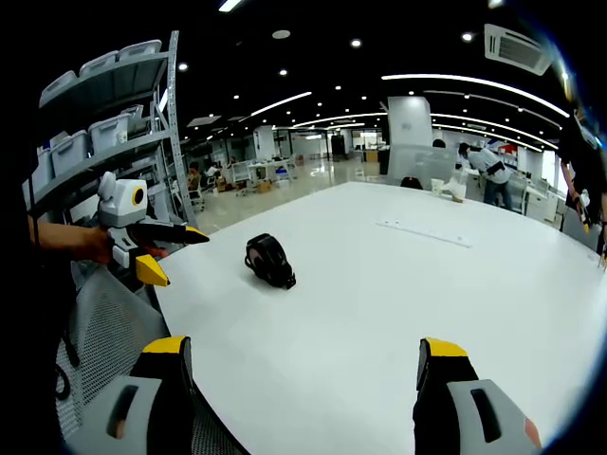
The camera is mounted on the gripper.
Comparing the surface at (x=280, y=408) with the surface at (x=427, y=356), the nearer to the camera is the surface at (x=427, y=356).
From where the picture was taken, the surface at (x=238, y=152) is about 205.2 in away.
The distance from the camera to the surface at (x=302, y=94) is 157.7 in.
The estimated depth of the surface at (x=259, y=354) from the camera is 9.1 in.
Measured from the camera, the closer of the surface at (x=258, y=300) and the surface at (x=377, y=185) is the surface at (x=258, y=300).
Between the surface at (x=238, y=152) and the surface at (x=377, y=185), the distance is 209.6 in.
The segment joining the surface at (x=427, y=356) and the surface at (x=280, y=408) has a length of 6.8 in.
